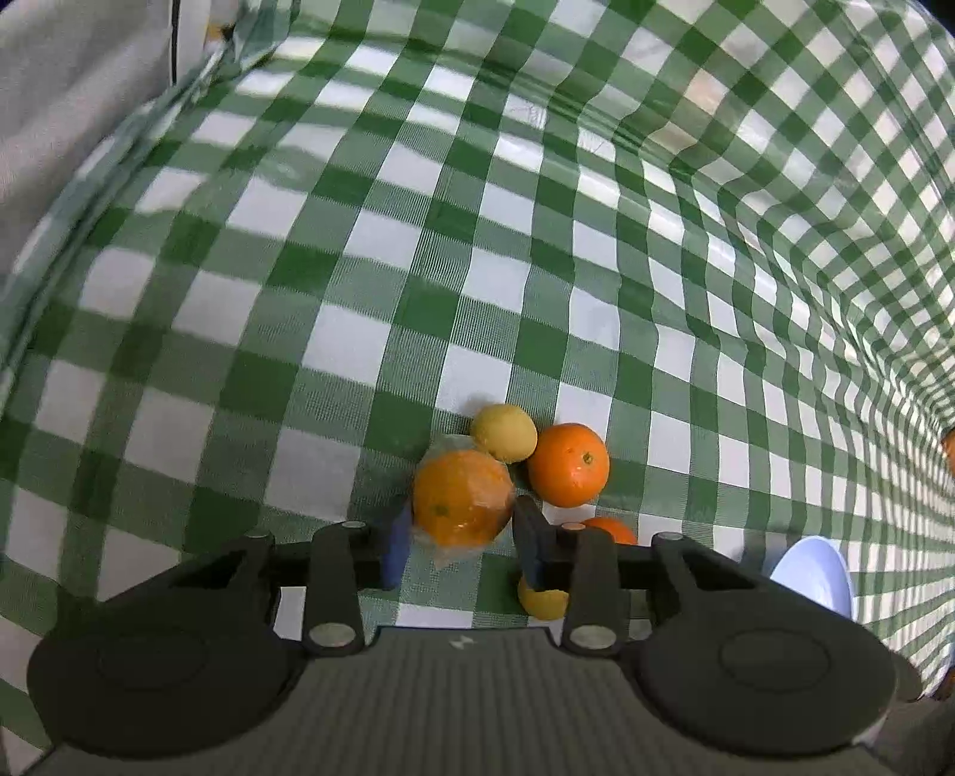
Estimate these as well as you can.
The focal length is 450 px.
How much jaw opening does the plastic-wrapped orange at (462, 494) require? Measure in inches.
1.3 inches
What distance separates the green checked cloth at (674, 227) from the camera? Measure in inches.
11.7 inches
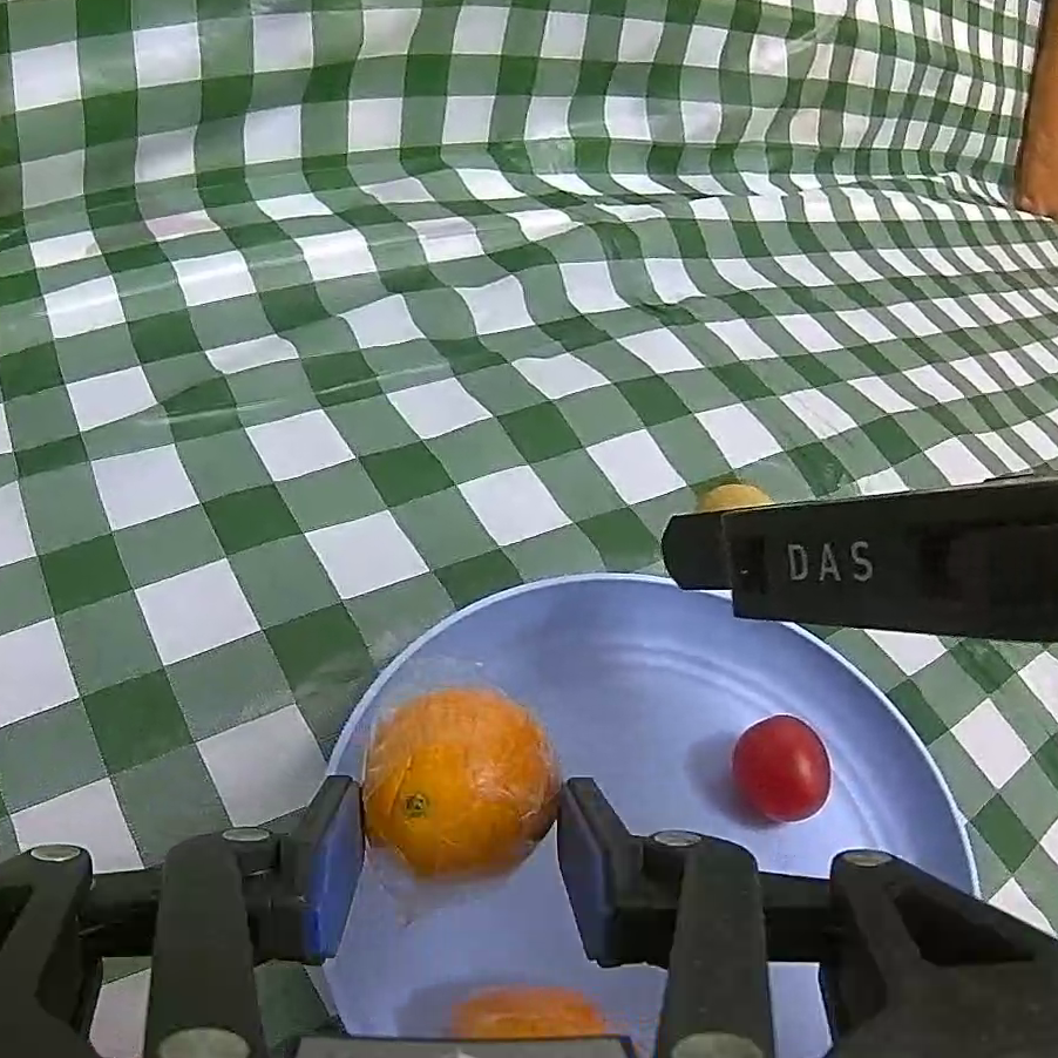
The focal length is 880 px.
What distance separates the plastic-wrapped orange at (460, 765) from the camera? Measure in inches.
5.3 inches
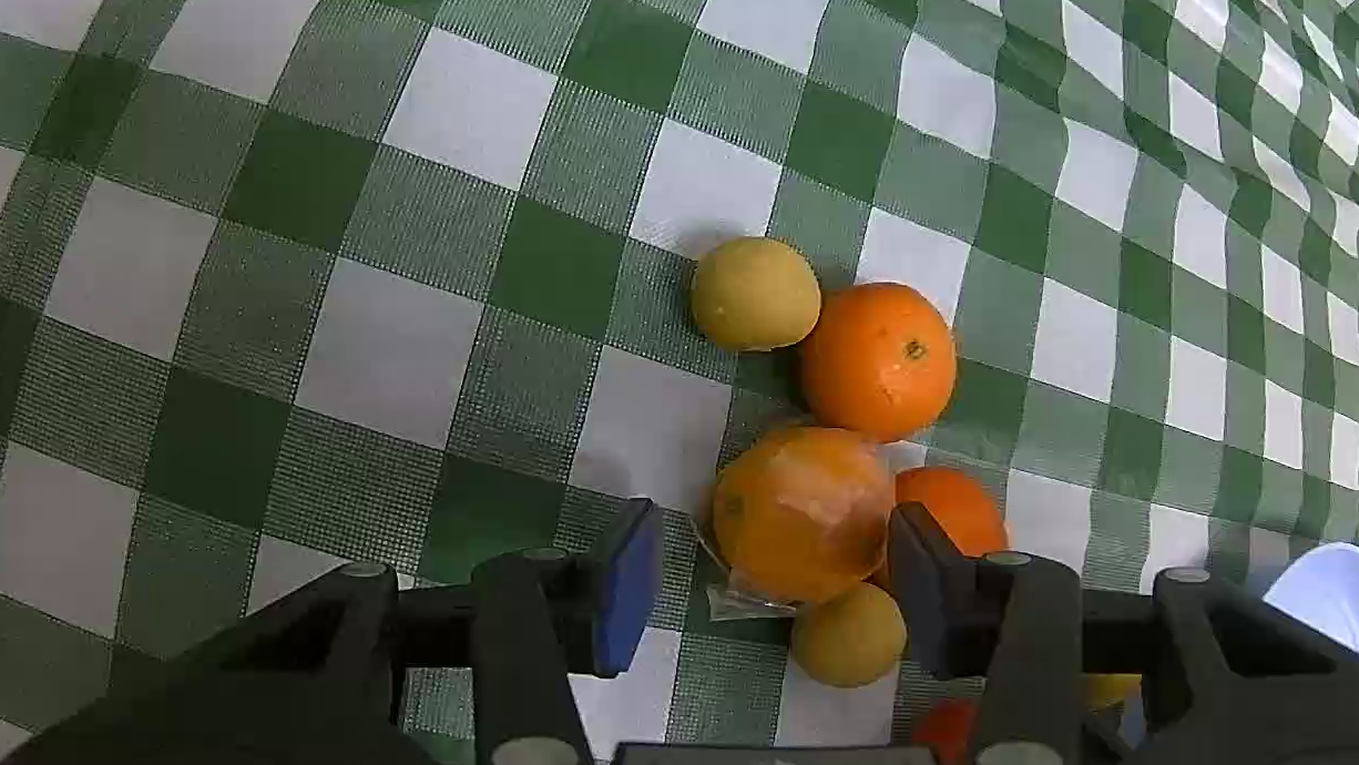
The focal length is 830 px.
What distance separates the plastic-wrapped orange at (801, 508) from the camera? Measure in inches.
6.3 inches
